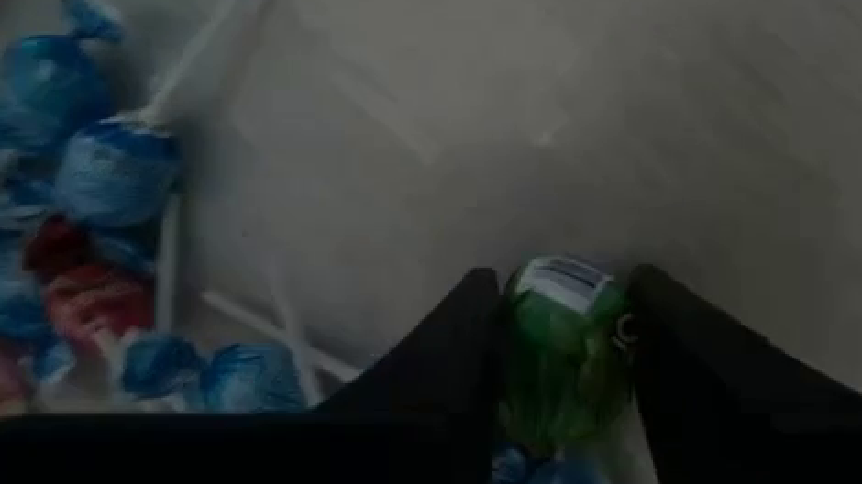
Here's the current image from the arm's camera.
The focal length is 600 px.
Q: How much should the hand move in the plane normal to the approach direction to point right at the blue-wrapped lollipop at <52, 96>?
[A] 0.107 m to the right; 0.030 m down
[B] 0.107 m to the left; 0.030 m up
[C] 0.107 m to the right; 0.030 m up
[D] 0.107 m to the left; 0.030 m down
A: B
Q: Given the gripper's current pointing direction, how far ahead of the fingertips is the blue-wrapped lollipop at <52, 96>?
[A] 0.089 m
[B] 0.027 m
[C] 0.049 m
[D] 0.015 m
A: B
